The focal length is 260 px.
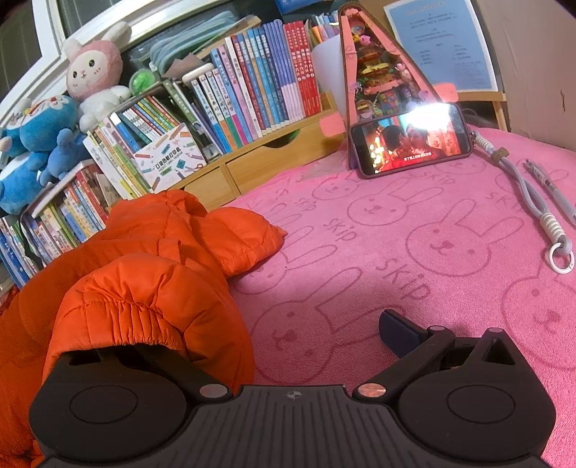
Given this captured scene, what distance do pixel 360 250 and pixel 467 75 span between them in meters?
0.344

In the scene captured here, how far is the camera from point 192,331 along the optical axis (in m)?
0.087

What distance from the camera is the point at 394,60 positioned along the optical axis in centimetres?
27.7

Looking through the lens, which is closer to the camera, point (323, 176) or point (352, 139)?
point (352, 139)

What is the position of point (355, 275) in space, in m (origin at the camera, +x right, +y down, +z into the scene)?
(0.045, 0.022, 0.199)

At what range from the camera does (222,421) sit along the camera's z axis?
0.147ft

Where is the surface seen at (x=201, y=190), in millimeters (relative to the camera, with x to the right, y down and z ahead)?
(-172, -102, 467)

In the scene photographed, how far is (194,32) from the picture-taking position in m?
0.409

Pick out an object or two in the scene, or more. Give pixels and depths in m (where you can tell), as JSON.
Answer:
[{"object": "lit phone", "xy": [410, 144], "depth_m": 0.309}, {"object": "corded strap", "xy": [532, 209]}, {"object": "pink bunny-print blanket", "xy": [413, 251], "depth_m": 0.192}, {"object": "orange puffer jacket", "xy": [151, 273], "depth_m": 0.084}]

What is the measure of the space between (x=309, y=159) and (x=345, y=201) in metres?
0.209

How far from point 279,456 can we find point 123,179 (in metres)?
0.596

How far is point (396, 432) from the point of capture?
1.59 inches

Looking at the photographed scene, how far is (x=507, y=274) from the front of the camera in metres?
0.133

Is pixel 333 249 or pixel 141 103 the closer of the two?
pixel 333 249

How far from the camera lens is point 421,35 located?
30.4cm

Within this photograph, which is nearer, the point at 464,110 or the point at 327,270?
the point at 327,270

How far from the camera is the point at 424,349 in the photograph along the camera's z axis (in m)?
0.075
